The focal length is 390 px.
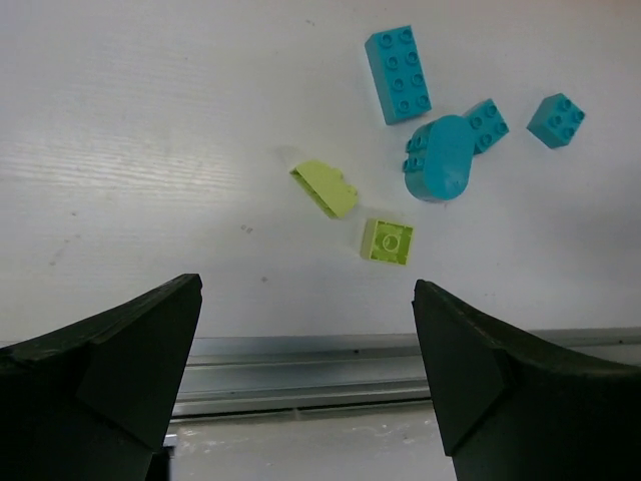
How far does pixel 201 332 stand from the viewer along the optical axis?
0.293 meters

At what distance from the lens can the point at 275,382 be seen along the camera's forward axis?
322 millimetres

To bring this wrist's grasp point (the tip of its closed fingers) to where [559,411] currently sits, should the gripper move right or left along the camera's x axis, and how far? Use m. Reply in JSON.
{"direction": "right", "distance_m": 0.042}

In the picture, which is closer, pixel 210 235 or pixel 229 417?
pixel 210 235

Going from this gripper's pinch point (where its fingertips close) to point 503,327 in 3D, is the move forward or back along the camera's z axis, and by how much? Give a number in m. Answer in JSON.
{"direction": "back", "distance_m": 0.054}

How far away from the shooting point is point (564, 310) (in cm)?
36.4

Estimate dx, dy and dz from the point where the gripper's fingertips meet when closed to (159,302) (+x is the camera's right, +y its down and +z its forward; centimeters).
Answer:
(-4.1, 0.0, -3.5)

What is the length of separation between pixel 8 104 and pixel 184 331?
22.9 cm

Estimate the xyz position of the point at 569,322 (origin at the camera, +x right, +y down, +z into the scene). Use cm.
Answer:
(23.4, 7.3, 36.6)

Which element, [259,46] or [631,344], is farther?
[631,344]

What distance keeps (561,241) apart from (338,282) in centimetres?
21.3

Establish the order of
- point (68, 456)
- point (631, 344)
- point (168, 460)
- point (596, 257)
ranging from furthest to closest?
1. point (631, 344)
2. point (596, 257)
3. point (168, 460)
4. point (68, 456)

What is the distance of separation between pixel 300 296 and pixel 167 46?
0.202 m

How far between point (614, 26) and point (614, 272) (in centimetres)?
22.3

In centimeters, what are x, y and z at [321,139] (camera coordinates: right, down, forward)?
(0.0, -7.9, 29.9)

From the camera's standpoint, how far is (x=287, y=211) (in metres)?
0.298

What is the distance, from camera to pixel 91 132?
26.4cm

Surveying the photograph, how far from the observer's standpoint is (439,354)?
4.56 inches

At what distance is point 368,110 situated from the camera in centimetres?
30.5

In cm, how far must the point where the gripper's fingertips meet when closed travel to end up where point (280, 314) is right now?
16.2

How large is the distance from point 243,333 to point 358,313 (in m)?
0.092

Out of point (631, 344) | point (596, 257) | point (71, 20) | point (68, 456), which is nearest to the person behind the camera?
point (68, 456)

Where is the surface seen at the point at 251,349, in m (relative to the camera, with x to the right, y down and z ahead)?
(-0.054, 0.082, 0.307)

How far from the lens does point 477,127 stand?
30.3 cm

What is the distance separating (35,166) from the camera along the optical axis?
25.8 cm

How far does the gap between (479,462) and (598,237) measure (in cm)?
36.1
